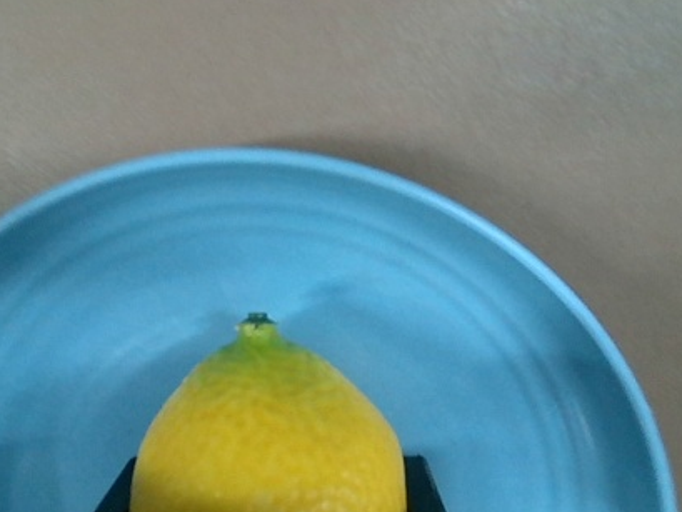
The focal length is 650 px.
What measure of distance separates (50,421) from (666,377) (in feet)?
0.526

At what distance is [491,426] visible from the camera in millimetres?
161

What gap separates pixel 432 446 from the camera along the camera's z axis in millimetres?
164

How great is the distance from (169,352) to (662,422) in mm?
130

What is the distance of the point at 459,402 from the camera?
16.1 centimetres

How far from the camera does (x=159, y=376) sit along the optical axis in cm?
16.6

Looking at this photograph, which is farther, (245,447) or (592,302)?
(592,302)

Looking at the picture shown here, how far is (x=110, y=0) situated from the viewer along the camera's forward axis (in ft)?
0.506

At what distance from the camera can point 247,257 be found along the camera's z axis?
15.4 cm

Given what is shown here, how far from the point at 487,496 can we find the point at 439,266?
6.3 centimetres

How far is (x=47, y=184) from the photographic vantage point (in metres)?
0.163

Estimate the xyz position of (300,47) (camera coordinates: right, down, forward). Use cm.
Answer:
(-1.0, -5.1, 15.6)

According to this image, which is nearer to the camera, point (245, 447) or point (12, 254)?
point (245, 447)

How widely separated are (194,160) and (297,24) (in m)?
0.045

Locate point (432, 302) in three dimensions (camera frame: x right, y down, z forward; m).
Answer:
(0.022, 0.011, 0.154)

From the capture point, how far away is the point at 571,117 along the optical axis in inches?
6.20

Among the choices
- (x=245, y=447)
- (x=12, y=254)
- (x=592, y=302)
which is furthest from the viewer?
(x=592, y=302)

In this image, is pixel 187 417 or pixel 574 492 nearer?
pixel 187 417

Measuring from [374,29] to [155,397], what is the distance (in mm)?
108

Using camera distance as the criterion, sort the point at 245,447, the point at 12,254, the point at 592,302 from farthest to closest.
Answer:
the point at 592,302 > the point at 12,254 > the point at 245,447

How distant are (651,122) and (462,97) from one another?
0.151ft

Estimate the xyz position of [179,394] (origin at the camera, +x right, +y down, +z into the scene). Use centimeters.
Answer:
(-3.3, 2.8, 13.2)

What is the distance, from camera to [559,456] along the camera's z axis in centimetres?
15.9
